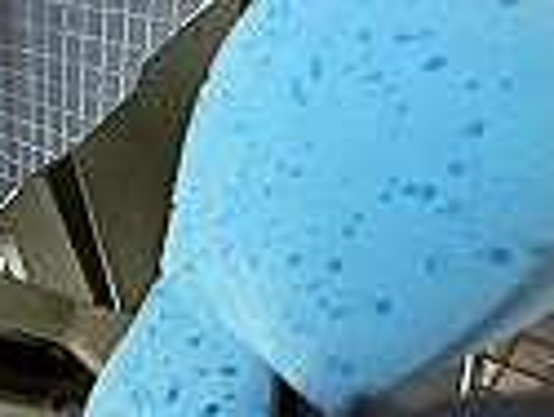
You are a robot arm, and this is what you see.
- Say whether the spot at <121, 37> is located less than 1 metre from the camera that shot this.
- yes
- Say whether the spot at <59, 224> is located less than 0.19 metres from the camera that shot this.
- no
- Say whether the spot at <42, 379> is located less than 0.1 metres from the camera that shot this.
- no
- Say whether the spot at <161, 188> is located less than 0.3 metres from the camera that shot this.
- no
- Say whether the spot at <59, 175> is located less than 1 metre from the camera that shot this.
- yes
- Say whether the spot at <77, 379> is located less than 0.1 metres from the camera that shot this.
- no
